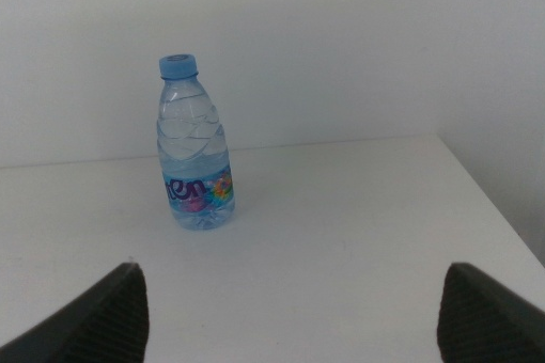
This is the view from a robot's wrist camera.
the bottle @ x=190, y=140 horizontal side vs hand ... left
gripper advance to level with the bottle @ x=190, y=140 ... 32.1cm
